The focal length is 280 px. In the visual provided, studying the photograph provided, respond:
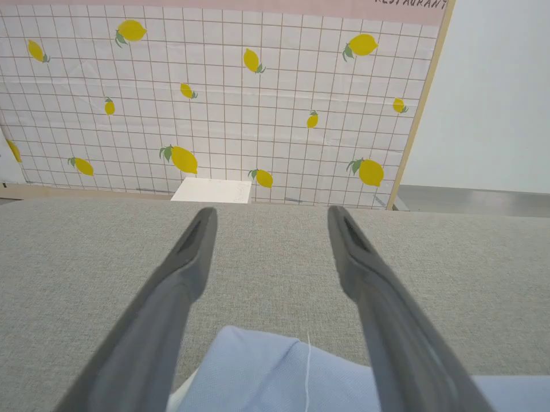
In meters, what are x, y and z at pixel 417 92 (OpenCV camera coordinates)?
(0.396, -0.317, 0.778)

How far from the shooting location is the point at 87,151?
87.3 centimetres

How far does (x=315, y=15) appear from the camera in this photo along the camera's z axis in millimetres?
679

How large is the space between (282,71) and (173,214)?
0.558 metres

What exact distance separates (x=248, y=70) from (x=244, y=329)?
0.702m

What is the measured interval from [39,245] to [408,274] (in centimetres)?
39.8

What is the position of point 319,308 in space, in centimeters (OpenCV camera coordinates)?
(3.8, 8.9, 24.8)

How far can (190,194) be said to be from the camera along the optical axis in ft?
2.756

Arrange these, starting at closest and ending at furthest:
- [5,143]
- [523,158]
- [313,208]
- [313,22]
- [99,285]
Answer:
[99,285]
[313,208]
[313,22]
[5,143]
[523,158]

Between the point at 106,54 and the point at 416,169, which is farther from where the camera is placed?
the point at 416,169

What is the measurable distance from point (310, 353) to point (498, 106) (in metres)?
1.146

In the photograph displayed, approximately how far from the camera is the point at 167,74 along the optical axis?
2.449ft

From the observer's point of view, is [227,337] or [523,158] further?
[523,158]

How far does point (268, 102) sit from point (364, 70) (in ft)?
0.890

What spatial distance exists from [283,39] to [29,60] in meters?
0.718

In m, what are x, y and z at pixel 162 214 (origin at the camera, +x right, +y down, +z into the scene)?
(-0.150, 0.012, 0.365)

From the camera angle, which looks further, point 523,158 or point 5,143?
point 523,158

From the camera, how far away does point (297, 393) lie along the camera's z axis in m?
0.186

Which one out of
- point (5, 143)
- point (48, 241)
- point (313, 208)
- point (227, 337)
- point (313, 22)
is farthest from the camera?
point (5, 143)

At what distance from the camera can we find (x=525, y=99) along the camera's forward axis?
3.106 feet

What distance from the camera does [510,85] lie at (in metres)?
0.921

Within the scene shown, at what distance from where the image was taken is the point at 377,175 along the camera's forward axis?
911mm

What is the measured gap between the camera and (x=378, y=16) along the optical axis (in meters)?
0.681
